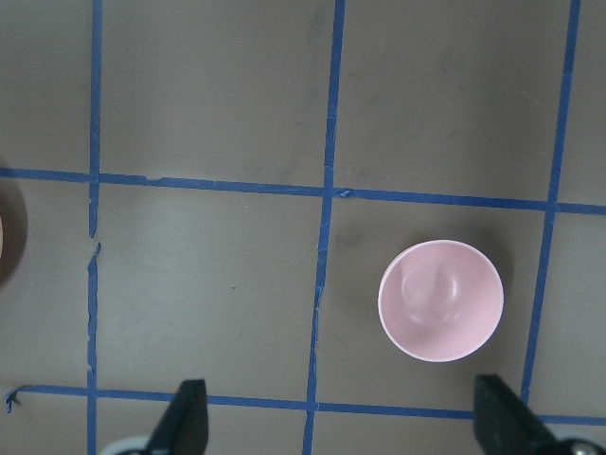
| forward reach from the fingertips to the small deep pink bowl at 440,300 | 0.308 metres |
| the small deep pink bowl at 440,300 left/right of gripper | right |
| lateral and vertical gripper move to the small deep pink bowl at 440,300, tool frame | 0.131 metres to the right, 0.051 metres down |
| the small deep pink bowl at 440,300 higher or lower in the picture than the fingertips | higher |
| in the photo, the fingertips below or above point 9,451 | above |
